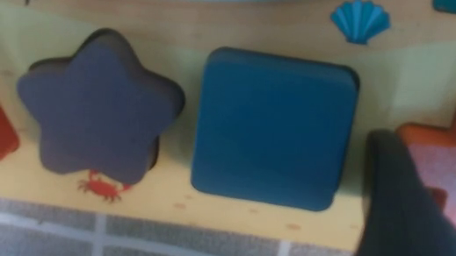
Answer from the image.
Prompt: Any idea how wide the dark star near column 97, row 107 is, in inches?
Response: Width-wise, the dark star near column 97, row 107 comes in at 1.3 inches.

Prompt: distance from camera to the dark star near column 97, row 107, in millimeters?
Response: The dark star near column 97, row 107 has a depth from the camera of 115 millimeters.

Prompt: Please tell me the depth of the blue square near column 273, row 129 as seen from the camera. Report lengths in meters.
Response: Along the camera's viewing axis, the blue square near column 273, row 129 is 0.114 meters out.

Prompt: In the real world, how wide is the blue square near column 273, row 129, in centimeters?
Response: Side to side, the width of the blue square near column 273, row 129 is about 3.3 centimeters.

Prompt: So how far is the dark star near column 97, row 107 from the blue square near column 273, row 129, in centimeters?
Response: The distance of the dark star near column 97, row 107 from the blue square near column 273, row 129 is about 3.8 centimeters.

